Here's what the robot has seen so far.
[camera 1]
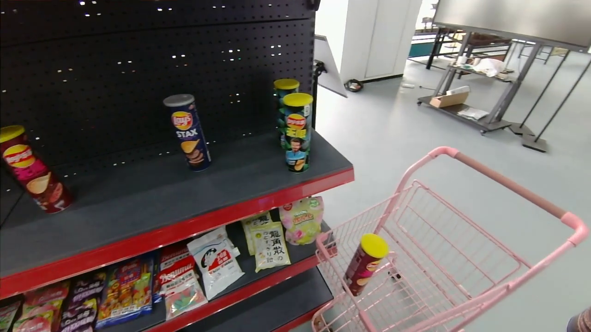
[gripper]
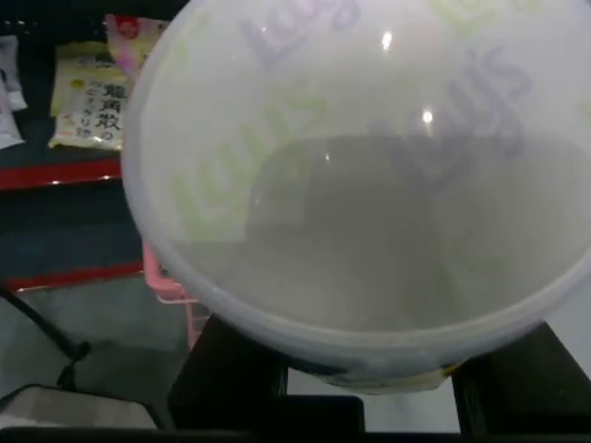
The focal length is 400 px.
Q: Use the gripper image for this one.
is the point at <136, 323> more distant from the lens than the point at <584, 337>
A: No
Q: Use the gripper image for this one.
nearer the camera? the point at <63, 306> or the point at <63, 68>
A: The point at <63, 68> is closer.
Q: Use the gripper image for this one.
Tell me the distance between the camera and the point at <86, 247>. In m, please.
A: Roughly 1.090 m.
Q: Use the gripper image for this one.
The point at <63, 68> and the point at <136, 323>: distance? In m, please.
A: approx 0.644 m
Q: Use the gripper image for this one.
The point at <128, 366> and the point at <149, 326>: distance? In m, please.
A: They're about 0.107 m apart.
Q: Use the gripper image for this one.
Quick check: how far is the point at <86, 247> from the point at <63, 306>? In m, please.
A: Close to 0.168 m.
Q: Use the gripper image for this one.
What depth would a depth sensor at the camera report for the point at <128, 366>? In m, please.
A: Roughly 1.079 m.
